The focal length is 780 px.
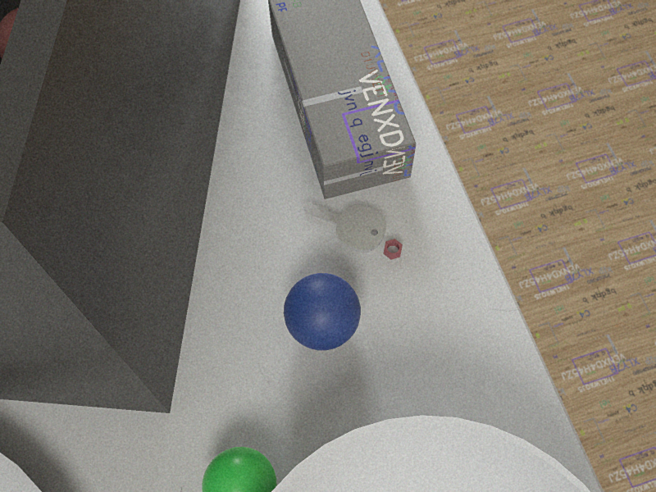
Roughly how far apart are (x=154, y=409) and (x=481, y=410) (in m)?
0.167

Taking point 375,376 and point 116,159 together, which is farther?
point 375,376

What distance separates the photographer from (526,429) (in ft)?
1.295

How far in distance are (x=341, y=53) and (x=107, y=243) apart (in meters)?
0.216

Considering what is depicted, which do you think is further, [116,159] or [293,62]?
[293,62]

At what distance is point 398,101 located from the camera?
43.3 centimetres

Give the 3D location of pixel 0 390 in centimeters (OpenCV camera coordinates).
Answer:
(-16.2, 7.2, 38.5)

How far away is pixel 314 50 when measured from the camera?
44.9 cm

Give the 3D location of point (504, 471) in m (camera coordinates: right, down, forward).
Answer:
(0.079, 0.101, 0.349)

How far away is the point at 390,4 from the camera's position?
1491 millimetres

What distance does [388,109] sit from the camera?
0.431 meters

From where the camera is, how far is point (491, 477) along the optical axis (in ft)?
1.161

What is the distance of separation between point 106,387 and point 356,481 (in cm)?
12.3

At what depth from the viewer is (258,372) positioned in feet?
1.340

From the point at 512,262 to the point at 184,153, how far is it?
950 millimetres

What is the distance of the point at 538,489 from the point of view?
34.3cm

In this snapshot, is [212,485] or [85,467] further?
[85,467]
